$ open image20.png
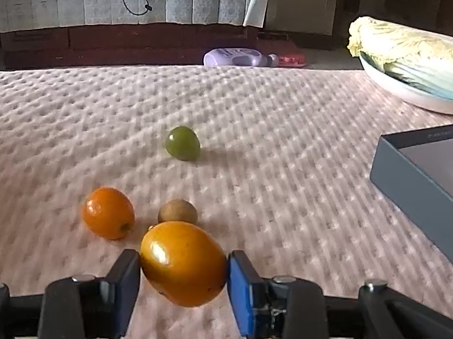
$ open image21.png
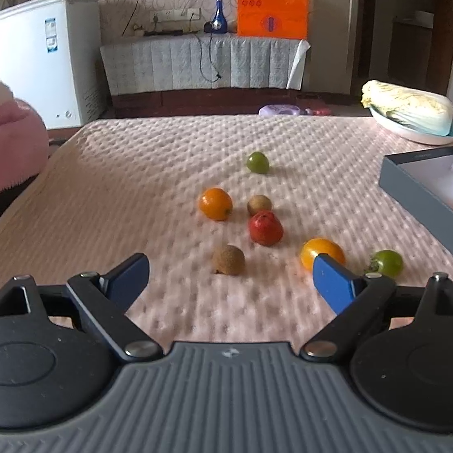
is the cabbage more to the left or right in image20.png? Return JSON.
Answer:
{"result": "right"}
